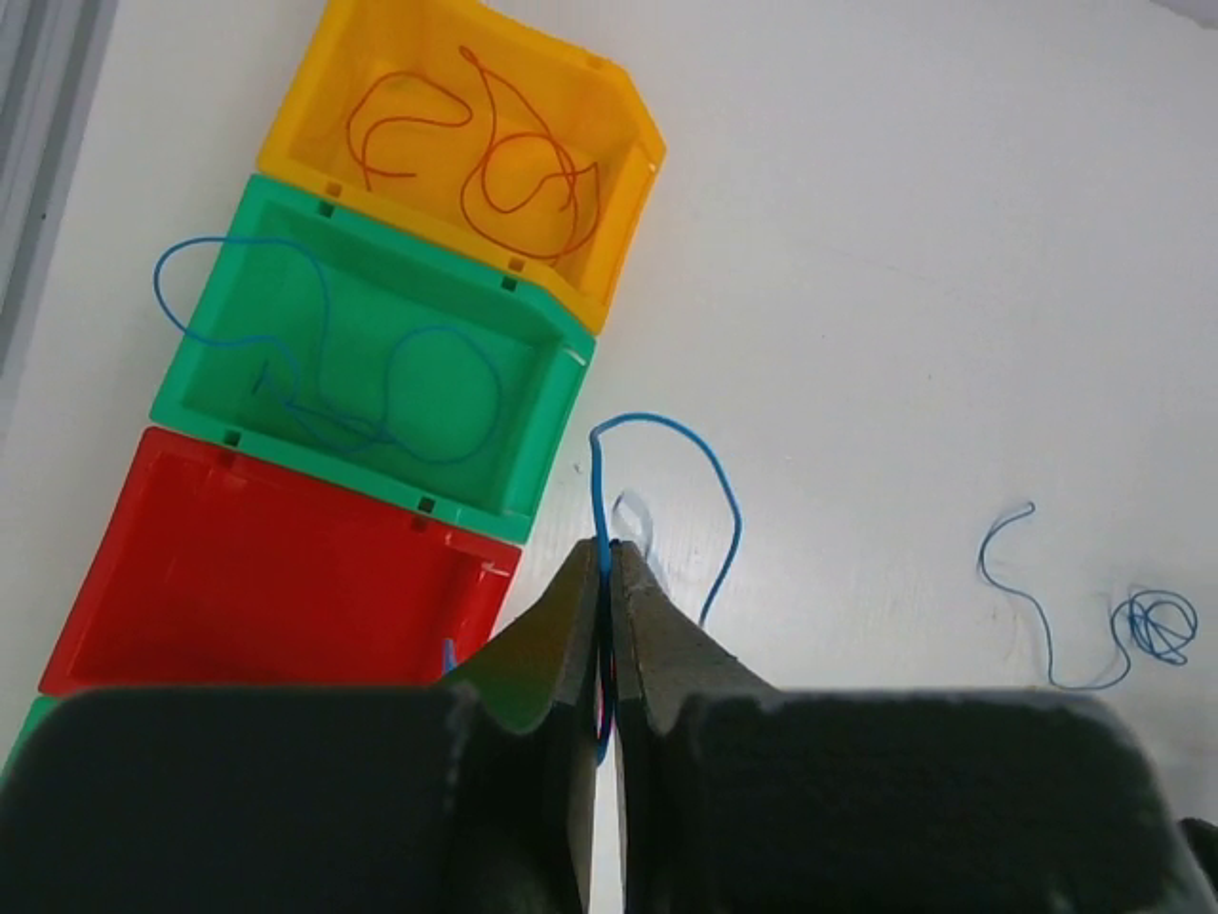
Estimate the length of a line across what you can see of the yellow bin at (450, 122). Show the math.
Physical size ≈ 18.0 cm
Opposite edges: (307, 54), (639, 215)
Apparent size = √((639 - 307)² + (215 - 54)²) = 369 px
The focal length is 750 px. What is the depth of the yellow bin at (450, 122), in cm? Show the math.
Depth = focal length · physical size / apparent size = 750 · 18.0 / 369 = 36.6 cm
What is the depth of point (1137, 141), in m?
0.544
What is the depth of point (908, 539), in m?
0.491
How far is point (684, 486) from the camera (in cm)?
45.6
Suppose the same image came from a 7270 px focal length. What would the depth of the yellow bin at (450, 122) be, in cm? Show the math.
Depth = focal length · physical size / apparent size = 7270 · 18.0 / 369 = 354.6 cm
